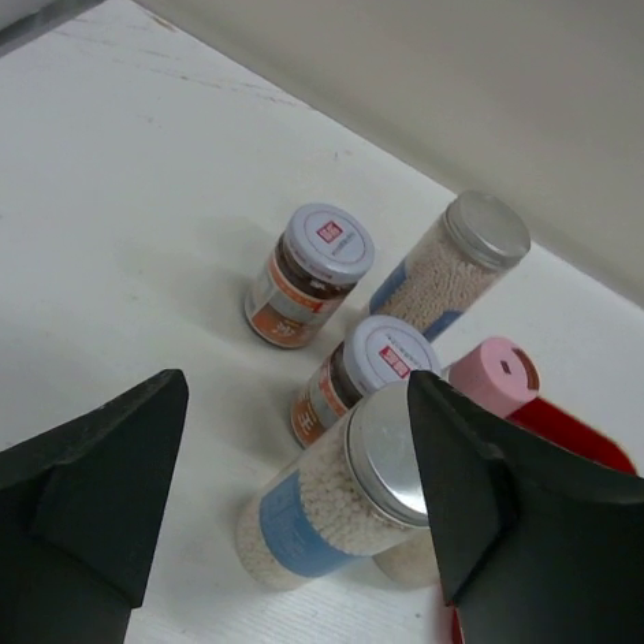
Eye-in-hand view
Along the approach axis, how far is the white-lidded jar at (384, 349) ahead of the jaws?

4.0 in from the fingertips.

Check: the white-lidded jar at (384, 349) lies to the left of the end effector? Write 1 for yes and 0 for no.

0

